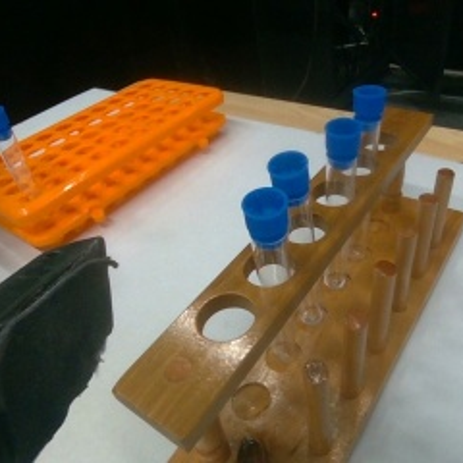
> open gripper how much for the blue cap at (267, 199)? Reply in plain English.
I'd put it at 15 mm.
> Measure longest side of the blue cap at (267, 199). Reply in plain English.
About 21 mm, I think.
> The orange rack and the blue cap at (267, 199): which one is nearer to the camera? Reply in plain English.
Going with the blue cap.
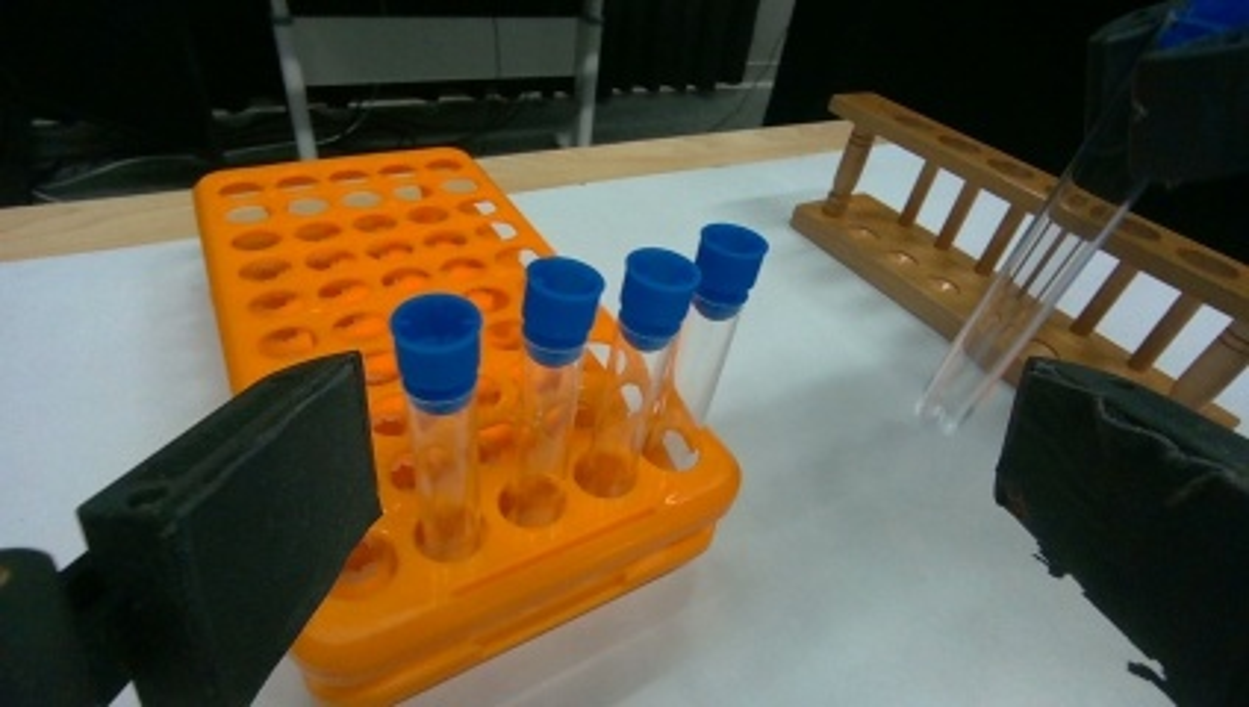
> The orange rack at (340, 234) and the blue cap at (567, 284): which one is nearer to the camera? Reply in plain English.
Going with the blue cap.
